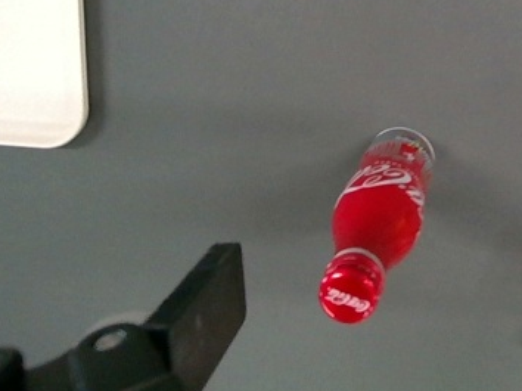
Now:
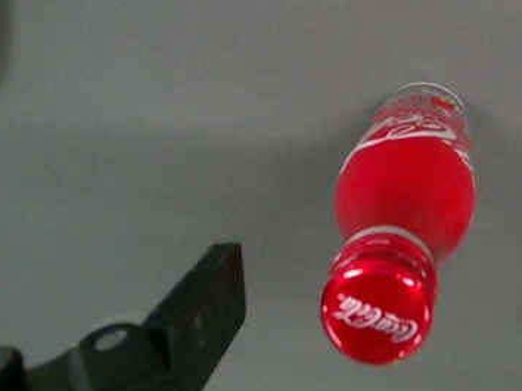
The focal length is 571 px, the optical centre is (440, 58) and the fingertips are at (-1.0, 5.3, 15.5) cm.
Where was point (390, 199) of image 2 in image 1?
[361, 230]
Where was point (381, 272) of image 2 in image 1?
[352, 275]
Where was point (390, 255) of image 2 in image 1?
[356, 266]
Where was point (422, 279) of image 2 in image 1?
[373, 279]
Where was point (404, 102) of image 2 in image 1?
[381, 149]
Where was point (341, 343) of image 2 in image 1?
[330, 312]
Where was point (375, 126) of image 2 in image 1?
[357, 173]
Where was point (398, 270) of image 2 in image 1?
[361, 275]
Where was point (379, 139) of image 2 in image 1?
[358, 186]
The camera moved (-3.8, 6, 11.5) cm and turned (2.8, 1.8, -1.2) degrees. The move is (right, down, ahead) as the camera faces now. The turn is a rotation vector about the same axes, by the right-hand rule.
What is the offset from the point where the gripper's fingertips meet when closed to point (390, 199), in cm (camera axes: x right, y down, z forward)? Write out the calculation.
In image 1: (361, 230)
Lens distortion: small
Corrected for the turn = (361, 230) rotated by (-2.8, -1.8, 1.2) degrees = (337, 260)
Parallax in y = 260 − 199 = 61 px
Pixels from centre = 260 − 58 = 202 px
Depth = (focal length × move down − pixels from centre × move ahead) / parallax = (571 × 6 − 202 × 11.5) / 61 = (3426 − 2323) / 61 = 1103 / 61 = 18.1 cm
Right of the camera = (x − centre x) × depth / focal length = (390 − 440) × 18.1 / 571 = -1.6 cm
Down from the camera = (y − centre y) × depth / focal length = (199 − 58) × 18.1 / 571 = 4.5 cm
From the fingertips = (right, down, depth) − fingertips = (-1.6, 4.5, 18.1) − (-1.0, 5.3, 15.5) = (-0.6, -0.8, 2.6) cm
Between the fingers? no
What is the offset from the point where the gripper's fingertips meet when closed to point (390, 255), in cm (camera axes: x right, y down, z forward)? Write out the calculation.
In image 1: (356, 266)
Lens distortion: small
Corrected for the turn = (356, 266) rotated by (-2.8, -1.8, 1.2) degrees = (331, 297)
Parallax in x = 331 − 390 = -59 px
Pixels from centre = 331 − 440 = -109 px
Depth = (focal length × move right − pixels from centre × move ahead) / parallax = (571 × (-3.8) − (-109) × 11.5) / (-59) = (-2169.8 − (-1253.5)) / (-59) = -916.3 / (-59) = 15.5 cm
Right of the camera = (x − centre x) × depth / focal length = (390 − 440) × 15.5 / 571 = -1.4 cm
Down from the camera = (y − centre y) × depth / focal length = (255 − 58) × 15.5 / 571 = 5.3 cm
From the fingertips = (right, down, depth) − fingertips = (-1.4, 5.3, 15.5) − (-1.0, 5.3, 15.5) = (-0.4, 0.0, 0.0) cm
Between the fingers? yes
